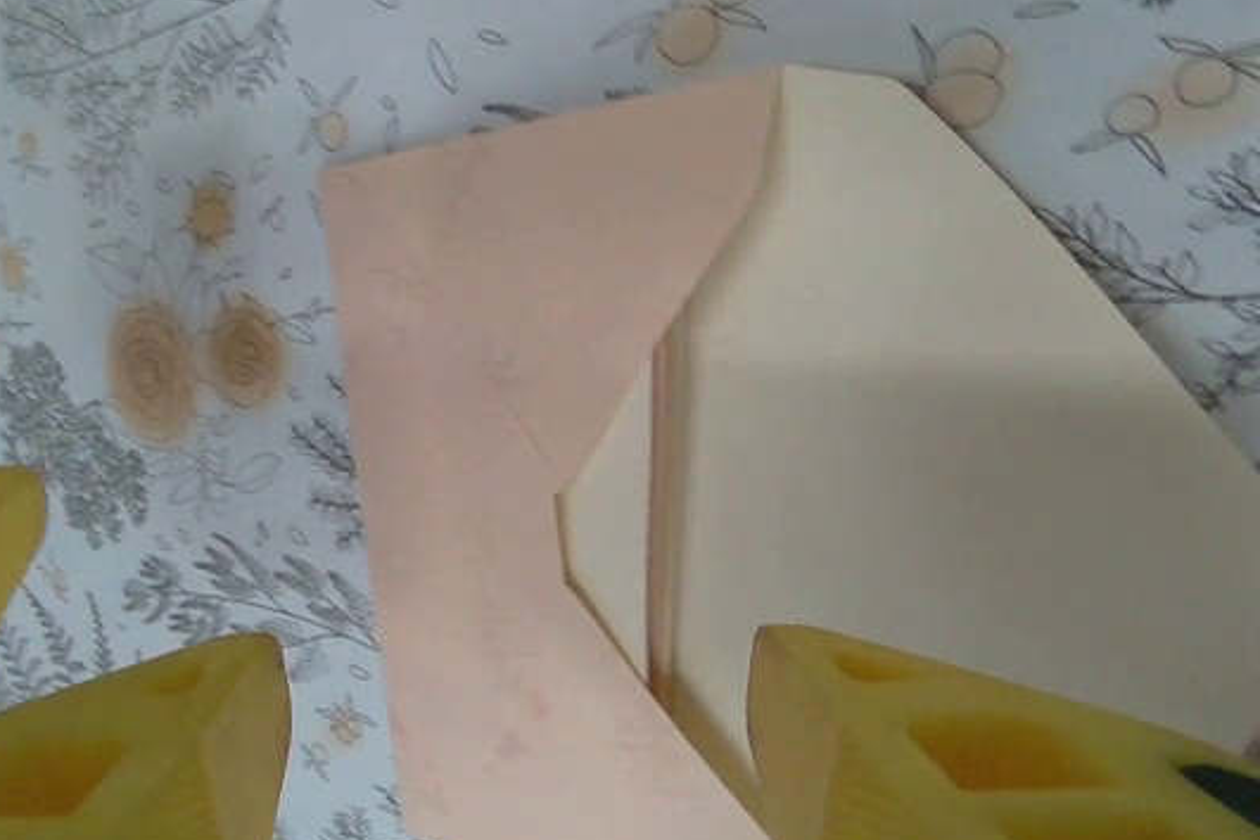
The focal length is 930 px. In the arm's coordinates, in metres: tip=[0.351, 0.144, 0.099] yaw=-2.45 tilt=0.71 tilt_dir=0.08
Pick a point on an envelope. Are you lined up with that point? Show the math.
Envelope: at (746, 323)
Going straight down, the gripper lands at: (790, 500)
Gap right in the image ≈ -0.007 m
Gap up in the image ≈ 0.031 m
Image right, in the arm's axes = (cos(yaw), sin(yaw)) = (cos(-2.45), sin(-2.45)) = (-0.770, -0.638)
Image up, in the arm's axes = (-sin(yaw), cos(yaw)) = (0.638, -0.770)
Move = gap right × image right + gap up × image up = -0.007 × (-0.770, -0.638) + 0.031 × (0.638, -0.770) = (0.025, -0.019) m
Target = tip + move = (0.351, 0.144) + (0.025, -0.019) = (0.376, 0.125) m
Length of the move = √(0.025² + (-0.019)²) = 0.031 m
Lined up (within 0.02 m)? 0.031 ≥ 0.02, so no
